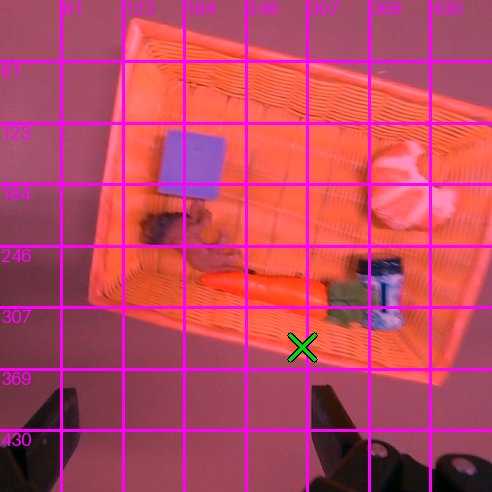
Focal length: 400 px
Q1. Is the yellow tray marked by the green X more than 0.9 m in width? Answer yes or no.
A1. no

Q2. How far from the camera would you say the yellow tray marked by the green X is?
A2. 0.422 m

